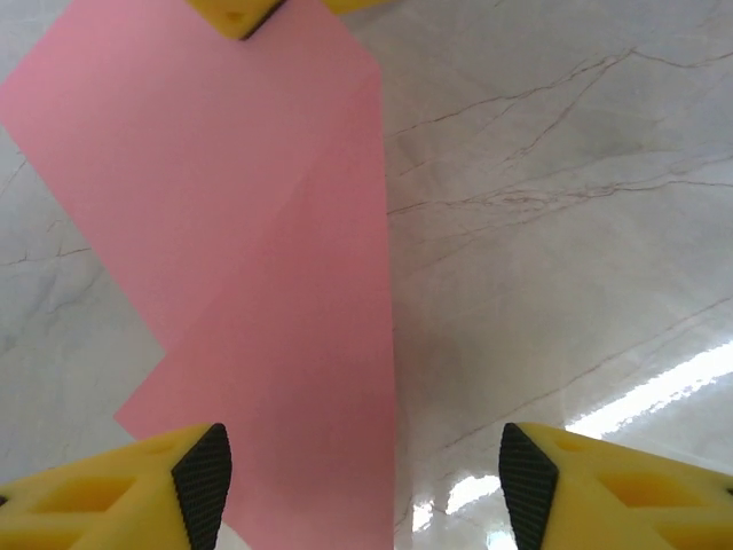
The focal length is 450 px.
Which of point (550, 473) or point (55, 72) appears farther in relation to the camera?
point (55, 72)

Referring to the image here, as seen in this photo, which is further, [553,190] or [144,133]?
[144,133]

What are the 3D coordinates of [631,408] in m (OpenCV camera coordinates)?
(0.074, 0.036, 0.122)

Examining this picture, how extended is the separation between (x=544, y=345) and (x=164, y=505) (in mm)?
102

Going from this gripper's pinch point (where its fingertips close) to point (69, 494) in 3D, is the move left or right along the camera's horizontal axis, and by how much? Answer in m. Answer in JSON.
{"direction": "left", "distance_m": 0.044}

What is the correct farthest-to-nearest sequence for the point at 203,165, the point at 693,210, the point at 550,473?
the point at 203,165, the point at 693,210, the point at 550,473

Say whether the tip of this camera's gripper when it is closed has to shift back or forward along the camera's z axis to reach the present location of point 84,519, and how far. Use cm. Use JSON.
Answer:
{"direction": "back", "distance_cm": 3.5}

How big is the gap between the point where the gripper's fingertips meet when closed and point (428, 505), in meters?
0.056

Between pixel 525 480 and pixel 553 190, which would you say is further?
pixel 553 190

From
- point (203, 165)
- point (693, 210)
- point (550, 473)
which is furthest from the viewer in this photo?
point (203, 165)

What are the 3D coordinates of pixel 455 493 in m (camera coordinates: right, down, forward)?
(0.028, 0.064, 0.132)

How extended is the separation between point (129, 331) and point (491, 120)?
13.6 cm

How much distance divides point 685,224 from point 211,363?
14.5 centimetres

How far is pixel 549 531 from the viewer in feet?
0.233

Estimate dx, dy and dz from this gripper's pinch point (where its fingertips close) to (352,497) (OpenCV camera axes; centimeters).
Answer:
(-0.3, 3.3, 4.6)

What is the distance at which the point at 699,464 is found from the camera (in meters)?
0.118

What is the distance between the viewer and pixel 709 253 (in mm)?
117

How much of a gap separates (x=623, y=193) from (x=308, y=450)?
0.391 ft

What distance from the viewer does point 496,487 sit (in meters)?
0.129

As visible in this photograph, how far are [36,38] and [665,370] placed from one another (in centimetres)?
23.2

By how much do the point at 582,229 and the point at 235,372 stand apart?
0.113m

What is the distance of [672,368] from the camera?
0.119 metres

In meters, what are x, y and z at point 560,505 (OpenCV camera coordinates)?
(0.030, 0.035, 0.067)

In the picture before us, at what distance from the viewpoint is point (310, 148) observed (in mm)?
138

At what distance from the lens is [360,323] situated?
0.137 metres

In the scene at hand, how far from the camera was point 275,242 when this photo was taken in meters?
0.142

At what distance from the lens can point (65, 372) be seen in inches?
6.28
